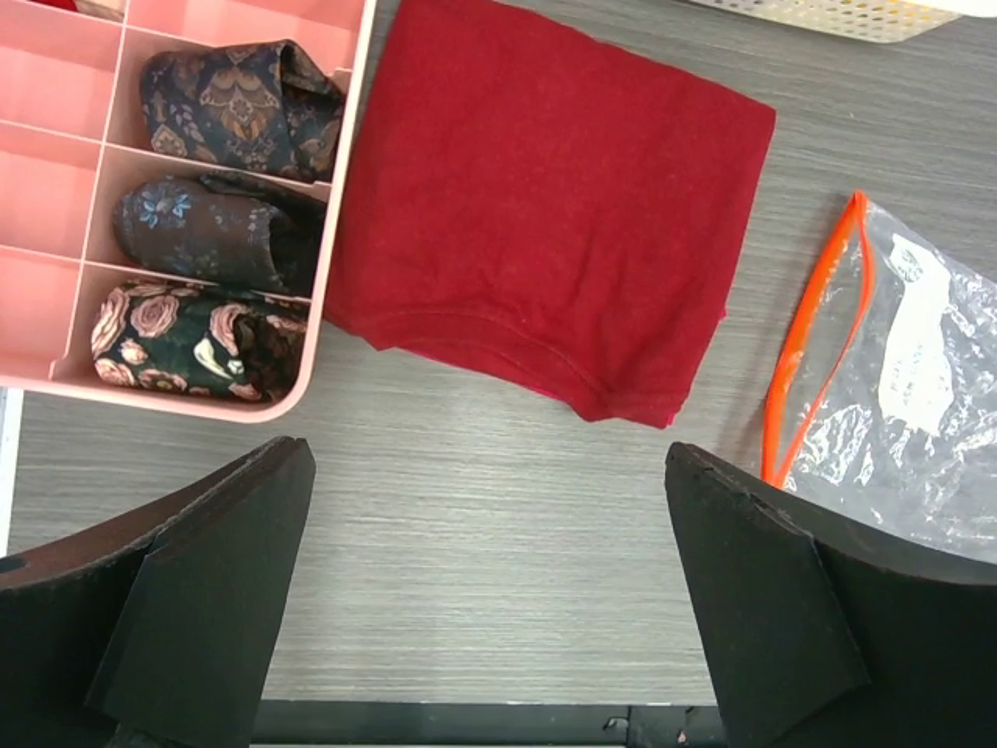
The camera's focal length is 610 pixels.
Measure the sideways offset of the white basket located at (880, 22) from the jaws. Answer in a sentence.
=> The left/right displacement of the white basket relative to the tool tip is 0.259 meters to the right.
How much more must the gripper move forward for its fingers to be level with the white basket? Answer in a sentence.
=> To be level with the white basket, the gripper must still advance 0.354 meters.
